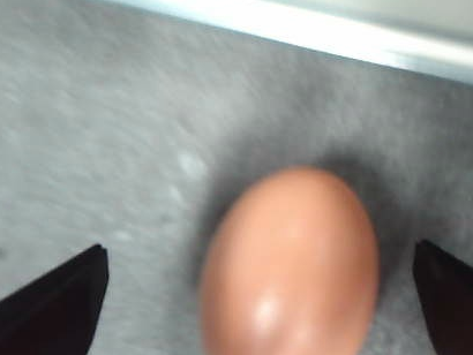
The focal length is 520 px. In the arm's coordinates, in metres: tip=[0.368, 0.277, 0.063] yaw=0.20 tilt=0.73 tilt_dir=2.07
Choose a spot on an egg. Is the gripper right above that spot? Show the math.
Egg: at (288, 289)
Spot straight below the gripper: (264, 259)
Error right in the image ≈ 0.006 m
Error up in the image ≈ -0.007 m
Image right, in the arm's axes = (cos(yaw), sin(yaw)) = (cos(0.20), sin(0.20)) = (0.980, 0.199)
Image up, in the arm's axes = (-sin(yaw), cos(yaw)) = (-0.199, 0.980)
Move = error right × image right + error up × image up = 0.006 × (0.980, 0.199) + (-0.007) × (-0.199, 0.980) = (0.007, -0.006) m
Goal = tip + move = (0.368, 0.277) + (0.007, -0.006) = (0.375, 0.271) m
Length of the move = √(0.007² + (-0.006)²) = 0.009 m
Lined up (within 0.02 m)? 0.009 < 0.02, so yes
